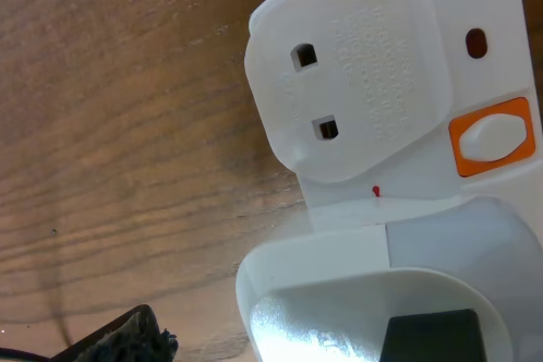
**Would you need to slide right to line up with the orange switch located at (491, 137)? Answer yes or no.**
Yes

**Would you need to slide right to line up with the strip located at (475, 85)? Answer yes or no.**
Yes

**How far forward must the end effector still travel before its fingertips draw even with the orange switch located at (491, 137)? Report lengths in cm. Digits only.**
1.4

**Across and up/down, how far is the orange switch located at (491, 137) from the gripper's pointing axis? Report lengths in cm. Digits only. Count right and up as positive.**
4.2, 4.7

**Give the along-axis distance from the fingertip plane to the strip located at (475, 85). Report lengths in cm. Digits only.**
1.6

